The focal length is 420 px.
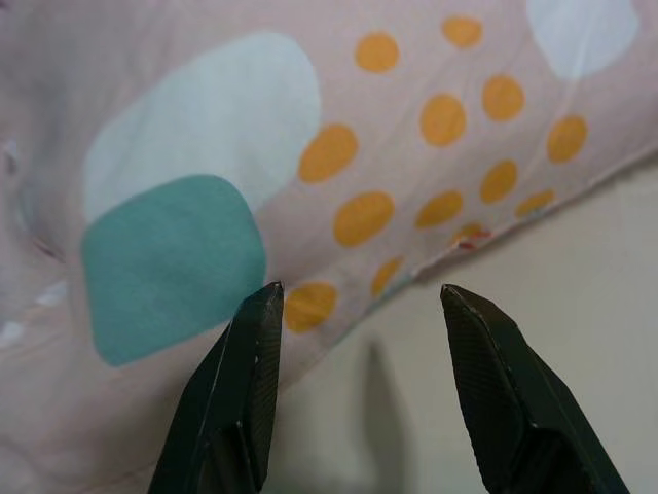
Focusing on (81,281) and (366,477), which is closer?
(81,281)

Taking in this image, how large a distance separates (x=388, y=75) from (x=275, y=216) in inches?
1.79

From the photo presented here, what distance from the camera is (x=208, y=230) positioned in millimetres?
104

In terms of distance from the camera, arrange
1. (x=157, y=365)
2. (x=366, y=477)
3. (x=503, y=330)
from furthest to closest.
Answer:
(x=366, y=477), (x=157, y=365), (x=503, y=330)

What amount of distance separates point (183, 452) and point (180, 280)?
51 mm

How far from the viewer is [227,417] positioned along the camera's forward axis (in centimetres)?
6.7

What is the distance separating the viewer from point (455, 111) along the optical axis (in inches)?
4.36

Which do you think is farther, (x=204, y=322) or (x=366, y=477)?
(x=366, y=477)

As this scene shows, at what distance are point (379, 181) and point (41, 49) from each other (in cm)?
11.4

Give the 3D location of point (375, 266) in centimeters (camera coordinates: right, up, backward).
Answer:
(1.4, -0.8, -12.6)

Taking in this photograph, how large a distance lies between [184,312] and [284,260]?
1.16 inches

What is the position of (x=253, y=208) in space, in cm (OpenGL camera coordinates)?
(-1.9, 0.8, -10.5)

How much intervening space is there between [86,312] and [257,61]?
0.078m

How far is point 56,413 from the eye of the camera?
4.37 inches

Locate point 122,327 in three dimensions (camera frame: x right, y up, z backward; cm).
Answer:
(-5.3, -2.3, -10.7)

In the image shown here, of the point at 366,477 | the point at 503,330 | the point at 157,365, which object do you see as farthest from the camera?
the point at 366,477

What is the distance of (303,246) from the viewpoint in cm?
10.8

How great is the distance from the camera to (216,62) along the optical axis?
0.336ft

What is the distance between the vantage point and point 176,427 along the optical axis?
0.067 metres

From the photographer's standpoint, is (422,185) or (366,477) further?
(366,477)

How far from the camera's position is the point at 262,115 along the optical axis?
103 millimetres

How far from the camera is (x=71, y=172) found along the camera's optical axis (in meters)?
0.108

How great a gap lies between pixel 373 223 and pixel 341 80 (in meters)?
0.038
